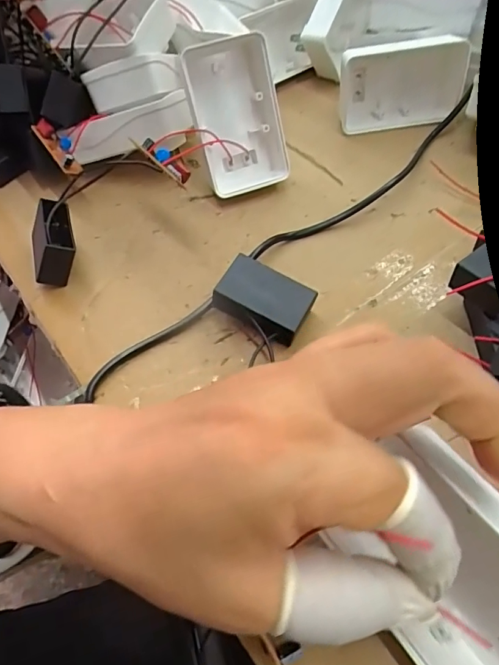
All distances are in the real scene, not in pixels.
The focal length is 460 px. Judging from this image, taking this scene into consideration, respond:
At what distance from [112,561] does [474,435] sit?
101mm

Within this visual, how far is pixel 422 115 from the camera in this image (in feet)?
1.21

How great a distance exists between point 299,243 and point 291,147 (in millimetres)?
107

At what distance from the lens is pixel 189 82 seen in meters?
0.30

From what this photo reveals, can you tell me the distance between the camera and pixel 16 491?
13.6cm

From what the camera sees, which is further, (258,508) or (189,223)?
(189,223)

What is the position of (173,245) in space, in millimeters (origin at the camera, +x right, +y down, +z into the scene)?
(-49, -56, 299)

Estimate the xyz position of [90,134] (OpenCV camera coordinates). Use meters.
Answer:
(-0.111, -0.138, 0.321)

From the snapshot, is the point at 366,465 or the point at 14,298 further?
the point at 14,298

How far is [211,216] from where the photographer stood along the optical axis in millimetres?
316

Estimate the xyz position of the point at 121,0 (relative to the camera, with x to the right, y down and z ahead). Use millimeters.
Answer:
(-89, -230, 321)

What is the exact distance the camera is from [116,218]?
0.32 metres

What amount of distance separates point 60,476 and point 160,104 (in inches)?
10.22

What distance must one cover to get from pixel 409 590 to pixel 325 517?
4.2cm

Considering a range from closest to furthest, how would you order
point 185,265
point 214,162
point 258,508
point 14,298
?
1. point 258,508
2. point 185,265
3. point 214,162
4. point 14,298

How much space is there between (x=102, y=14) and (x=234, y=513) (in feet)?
1.13

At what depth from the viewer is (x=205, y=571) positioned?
111 millimetres

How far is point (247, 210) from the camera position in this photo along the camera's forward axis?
0.32 metres

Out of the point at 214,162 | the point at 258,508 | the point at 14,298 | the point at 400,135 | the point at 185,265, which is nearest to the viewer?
the point at 258,508

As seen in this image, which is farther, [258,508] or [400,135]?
[400,135]

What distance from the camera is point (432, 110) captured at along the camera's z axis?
1.205ft

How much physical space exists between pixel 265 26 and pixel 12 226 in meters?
0.28

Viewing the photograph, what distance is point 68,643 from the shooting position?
12.46 inches
